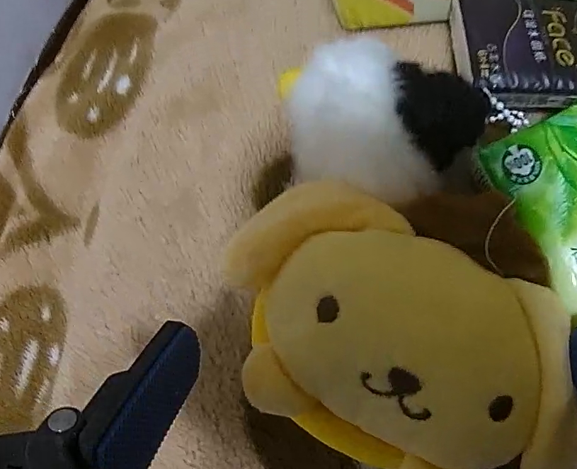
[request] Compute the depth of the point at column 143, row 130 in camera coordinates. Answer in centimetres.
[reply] 20.7 cm
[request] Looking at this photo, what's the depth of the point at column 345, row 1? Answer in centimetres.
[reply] 15.6 cm
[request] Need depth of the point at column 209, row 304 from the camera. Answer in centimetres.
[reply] 16.3 cm
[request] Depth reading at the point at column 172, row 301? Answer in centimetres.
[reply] 16.9 cm
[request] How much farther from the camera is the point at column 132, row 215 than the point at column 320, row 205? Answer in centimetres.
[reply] 7.6 cm
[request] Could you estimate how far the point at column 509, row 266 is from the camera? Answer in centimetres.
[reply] 10.3 cm
